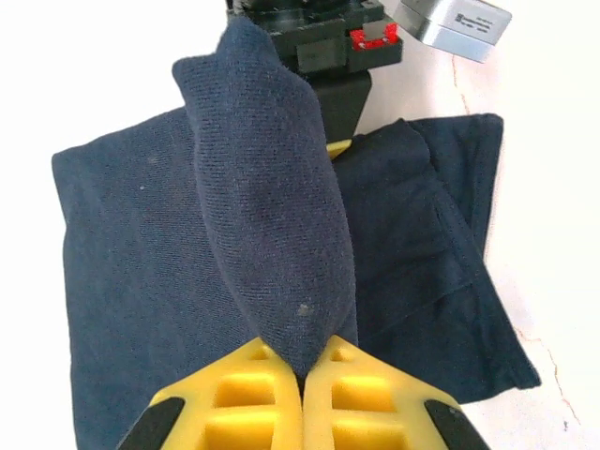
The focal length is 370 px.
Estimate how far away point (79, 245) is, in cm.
21.3
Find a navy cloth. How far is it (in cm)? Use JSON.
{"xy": [213, 219], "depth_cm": 7.2}
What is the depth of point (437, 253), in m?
0.250
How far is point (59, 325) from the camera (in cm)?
22.0
